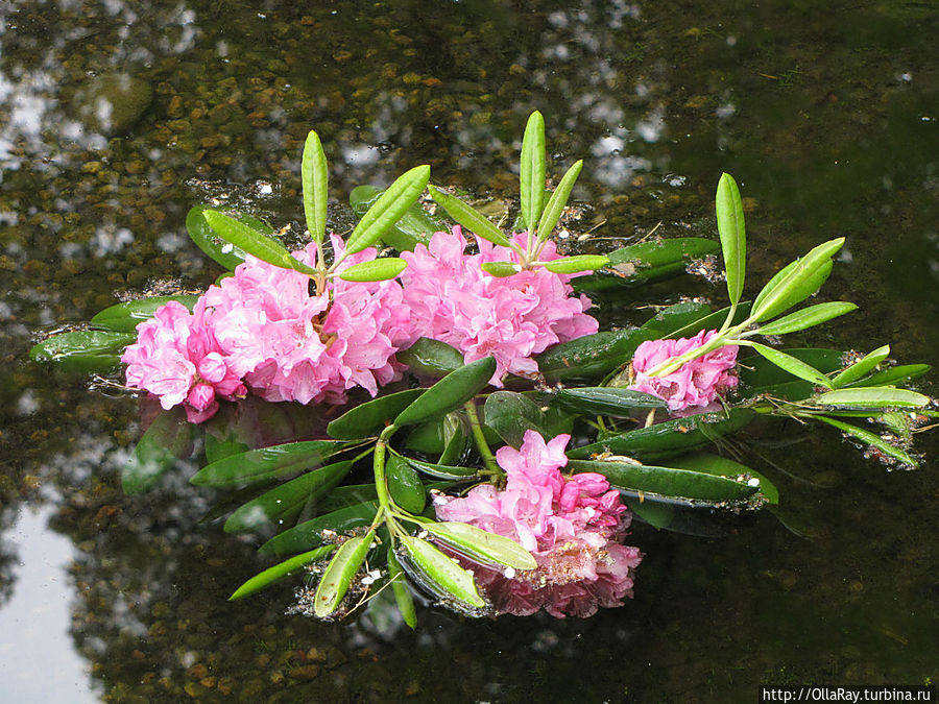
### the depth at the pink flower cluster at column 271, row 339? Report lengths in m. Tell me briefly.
Around 0.877 m.

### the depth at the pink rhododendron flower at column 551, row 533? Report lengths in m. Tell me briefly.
Around 0.848 m.

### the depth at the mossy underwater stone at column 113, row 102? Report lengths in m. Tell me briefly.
Around 1.245 m.

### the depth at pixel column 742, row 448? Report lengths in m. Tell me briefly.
Around 0.969 m.

